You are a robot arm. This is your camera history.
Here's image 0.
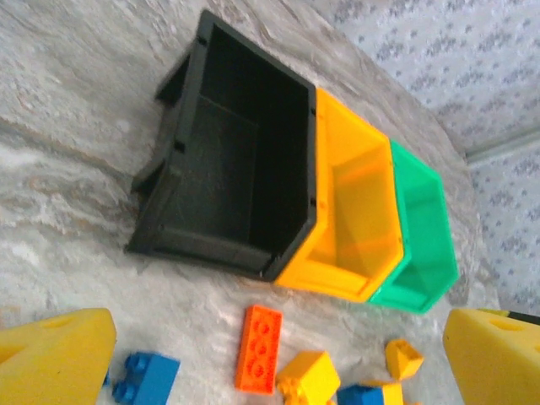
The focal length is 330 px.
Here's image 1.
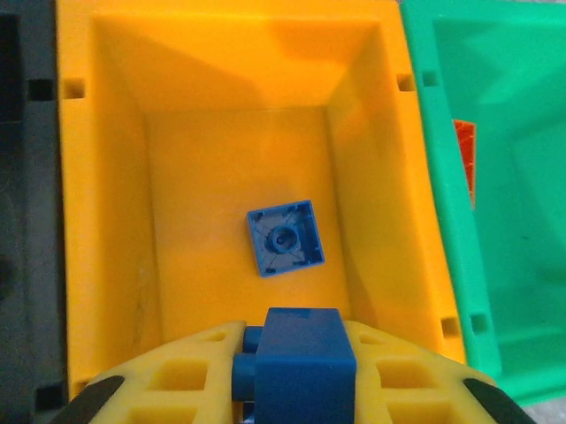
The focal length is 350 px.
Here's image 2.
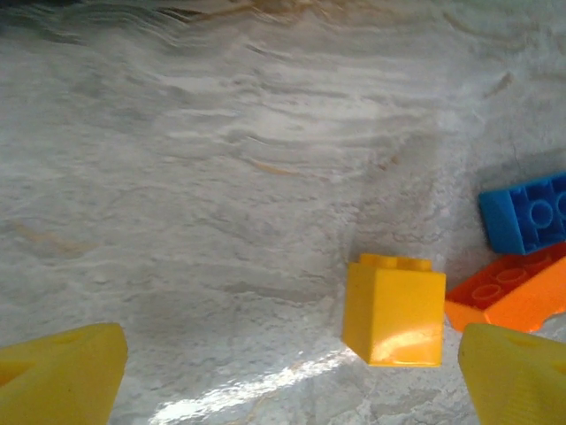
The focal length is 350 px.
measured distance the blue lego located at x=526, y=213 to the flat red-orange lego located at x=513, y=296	4.1 cm
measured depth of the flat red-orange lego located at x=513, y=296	15.1 cm
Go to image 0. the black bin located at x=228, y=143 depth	32.2 cm
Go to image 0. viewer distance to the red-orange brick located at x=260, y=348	27.2 cm
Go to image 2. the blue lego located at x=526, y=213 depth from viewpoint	16.3 cm
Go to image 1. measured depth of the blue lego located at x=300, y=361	6.2 cm
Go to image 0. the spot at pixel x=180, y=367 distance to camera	23.5 cm
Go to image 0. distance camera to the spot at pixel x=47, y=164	21.8 cm
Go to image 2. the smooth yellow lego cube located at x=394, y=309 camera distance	13.8 cm
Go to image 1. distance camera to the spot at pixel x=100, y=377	6.3 cm
